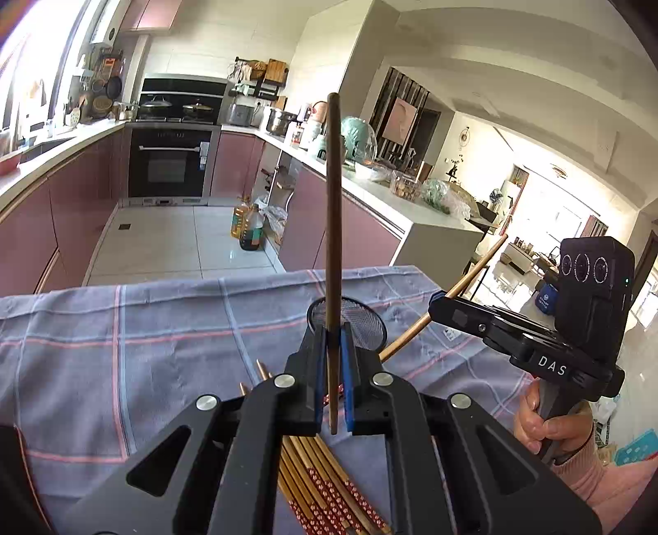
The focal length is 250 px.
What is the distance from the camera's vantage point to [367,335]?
26.9 cm

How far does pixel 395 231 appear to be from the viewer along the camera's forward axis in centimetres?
79.4

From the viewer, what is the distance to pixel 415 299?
521 millimetres

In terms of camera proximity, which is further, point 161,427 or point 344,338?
point 161,427

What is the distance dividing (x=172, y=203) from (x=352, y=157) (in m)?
1.65

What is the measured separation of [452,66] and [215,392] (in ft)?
10.63

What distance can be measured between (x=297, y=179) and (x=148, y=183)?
1486 millimetres

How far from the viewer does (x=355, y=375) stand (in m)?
0.09

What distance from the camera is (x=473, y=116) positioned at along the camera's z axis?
341.6 centimetres

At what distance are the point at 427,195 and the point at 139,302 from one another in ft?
3.83

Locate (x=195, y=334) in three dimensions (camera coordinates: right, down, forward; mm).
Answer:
(-172, 86, 281)

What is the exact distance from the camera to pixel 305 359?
9.6cm

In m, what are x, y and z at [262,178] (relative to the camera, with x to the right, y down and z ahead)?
(-0.554, -0.702, 1.898)

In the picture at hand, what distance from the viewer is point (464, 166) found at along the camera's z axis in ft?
14.03

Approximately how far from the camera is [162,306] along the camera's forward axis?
287 millimetres

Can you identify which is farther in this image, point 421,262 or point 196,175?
point 196,175

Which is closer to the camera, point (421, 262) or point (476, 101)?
point (421, 262)

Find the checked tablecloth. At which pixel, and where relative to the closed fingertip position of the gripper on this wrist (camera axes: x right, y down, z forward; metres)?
[123,329], offset (-0.264, 0.046, 0.104)

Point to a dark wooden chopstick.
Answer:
(333,205)
